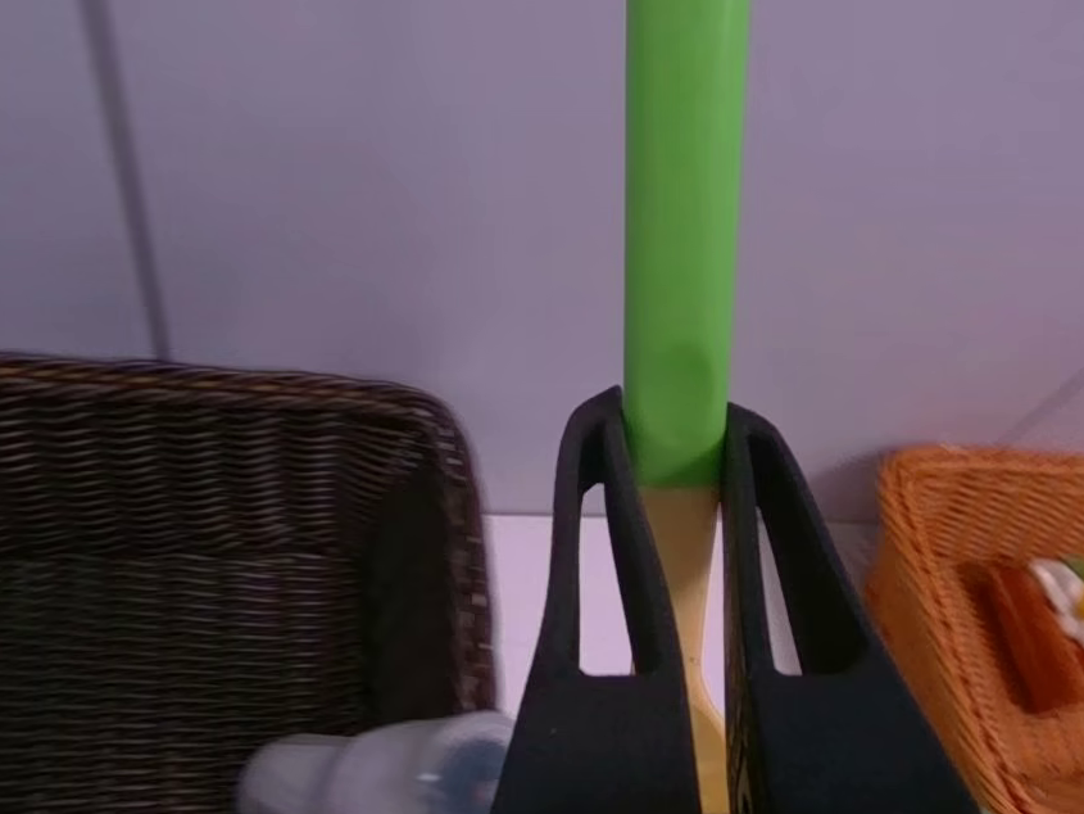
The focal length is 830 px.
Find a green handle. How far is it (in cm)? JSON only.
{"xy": [690, 95], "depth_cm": 9.8}
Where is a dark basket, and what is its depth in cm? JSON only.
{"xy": [137, 557], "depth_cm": 35.9}
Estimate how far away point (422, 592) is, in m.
0.319
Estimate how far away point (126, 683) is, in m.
0.329
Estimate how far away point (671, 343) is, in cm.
11.3
